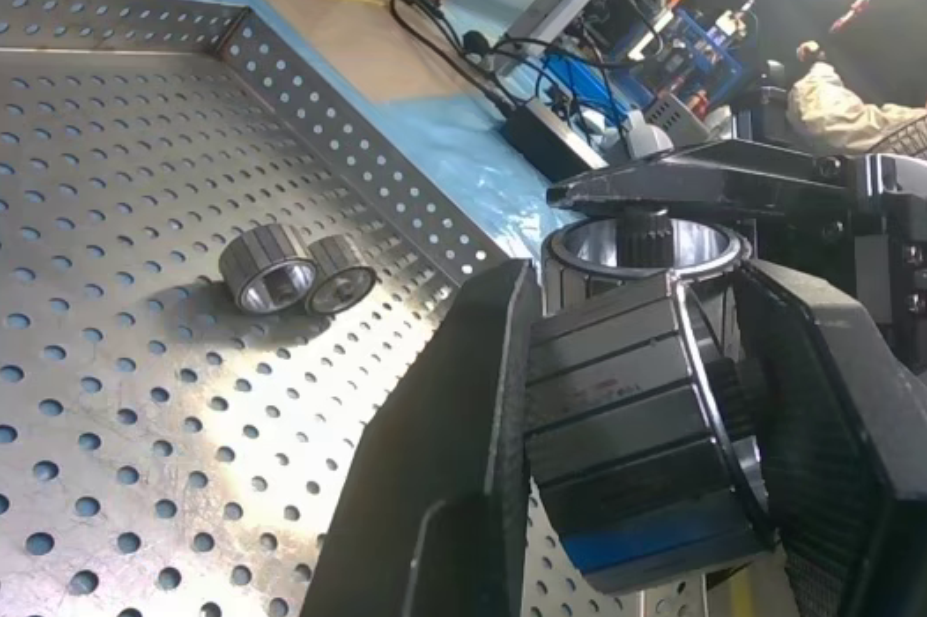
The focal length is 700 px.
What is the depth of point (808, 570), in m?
0.067
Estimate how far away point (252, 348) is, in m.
0.269
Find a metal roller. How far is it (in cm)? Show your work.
Position in the image: (266, 265)
Endpoints: (230, 288), (307, 249)
Apparent span = √((307 - 230)² + (288 - 249)²) = 86 px
True span ≈ 3.2 cm
Distance from the camera = focal length · true span / apparent span = 700 · 3.2 / 86 = 26.0 cm
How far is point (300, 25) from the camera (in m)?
0.558
